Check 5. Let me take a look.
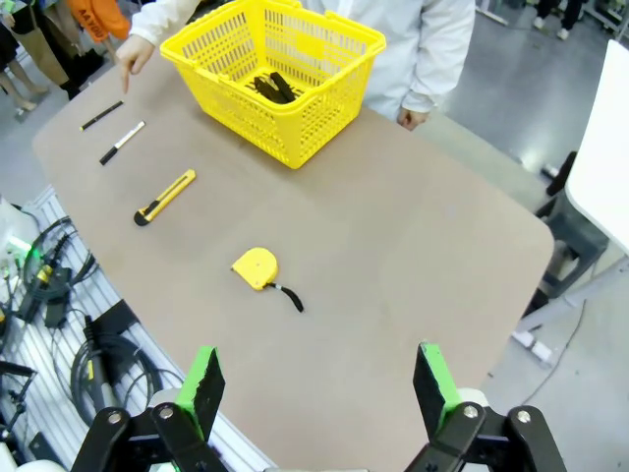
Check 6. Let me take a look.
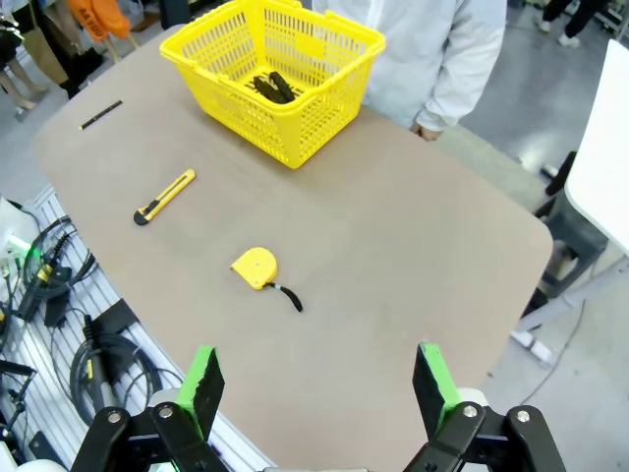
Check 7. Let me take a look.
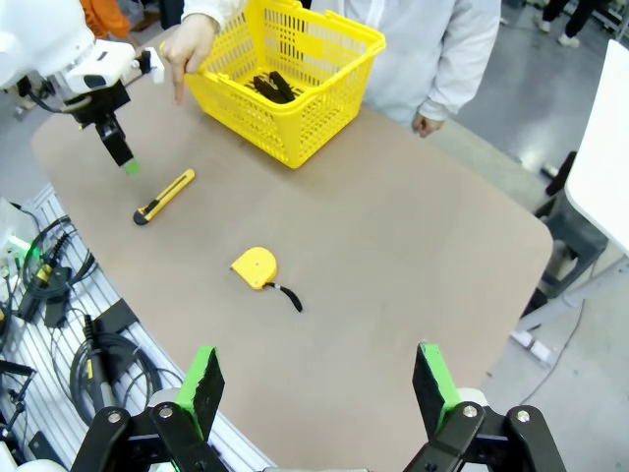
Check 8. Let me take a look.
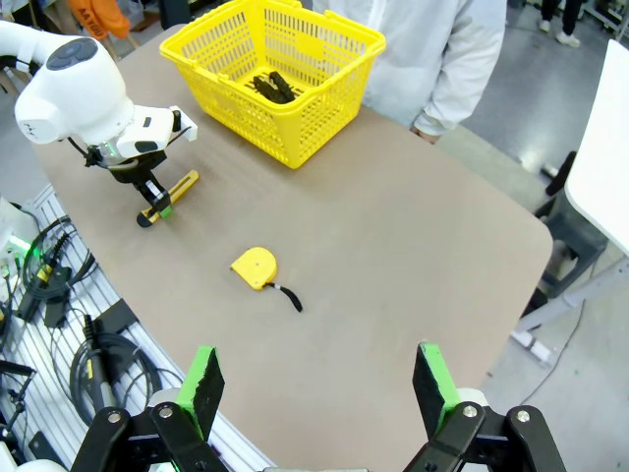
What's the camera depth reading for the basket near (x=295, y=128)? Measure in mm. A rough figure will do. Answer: roughly 512 mm
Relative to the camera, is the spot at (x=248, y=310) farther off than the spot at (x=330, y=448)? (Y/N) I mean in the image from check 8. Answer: Y
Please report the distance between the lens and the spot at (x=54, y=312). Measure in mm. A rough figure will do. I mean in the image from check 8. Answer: roughly 671 mm
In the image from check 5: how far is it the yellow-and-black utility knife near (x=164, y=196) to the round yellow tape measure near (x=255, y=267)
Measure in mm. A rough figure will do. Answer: roughly 239 mm
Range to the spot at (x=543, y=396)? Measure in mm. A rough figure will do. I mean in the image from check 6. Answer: roughly 1237 mm
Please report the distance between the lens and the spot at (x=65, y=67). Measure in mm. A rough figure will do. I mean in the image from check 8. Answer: roughly 286 mm
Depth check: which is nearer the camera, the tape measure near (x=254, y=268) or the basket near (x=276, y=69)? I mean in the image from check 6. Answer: the tape measure
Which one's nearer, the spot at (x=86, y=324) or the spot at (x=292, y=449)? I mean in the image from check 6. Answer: the spot at (x=292, y=449)
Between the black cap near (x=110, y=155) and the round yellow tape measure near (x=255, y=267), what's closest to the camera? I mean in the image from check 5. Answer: the round yellow tape measure
